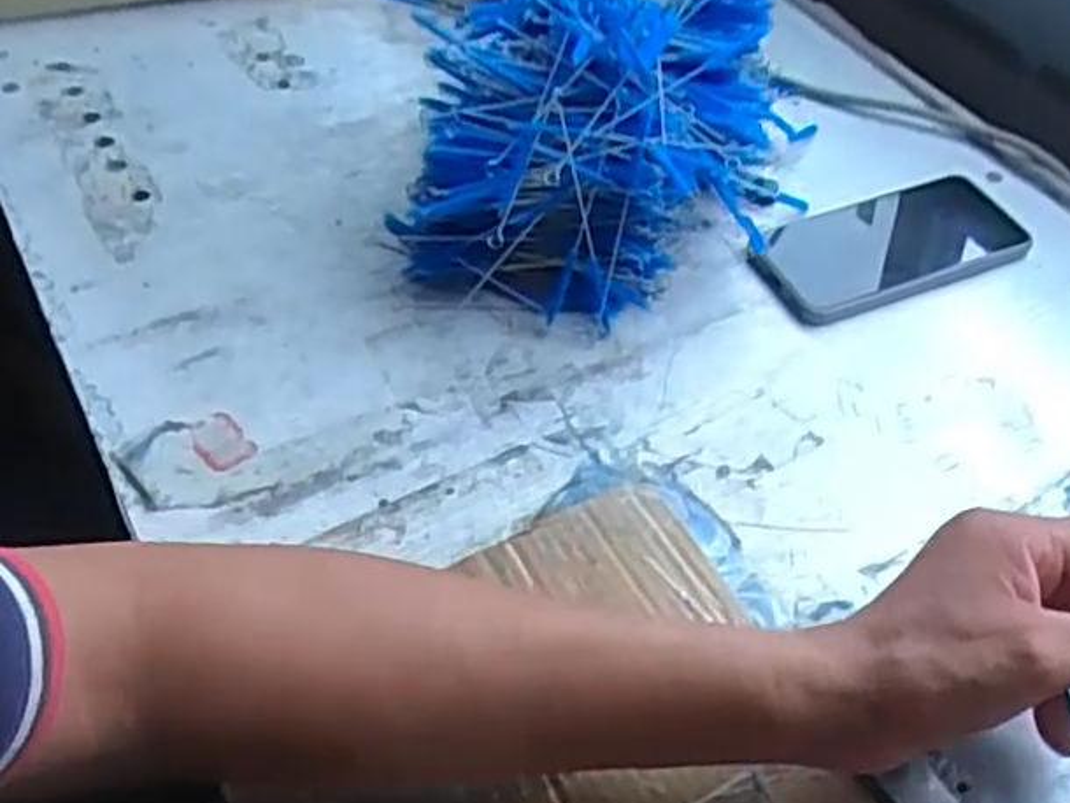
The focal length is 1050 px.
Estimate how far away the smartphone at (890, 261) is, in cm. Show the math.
Opposite edges: (769, 286), (1002, 209)
Real size parallel to the image plane: about 14.7 cm
Apparent size = sqrt((1002 - 769)^2 + (286 - 209)^2) = 245 px
Distance from the camera = focal length * real size / apparent size = 1050 * 14.7 / 245 = 63.0 cm
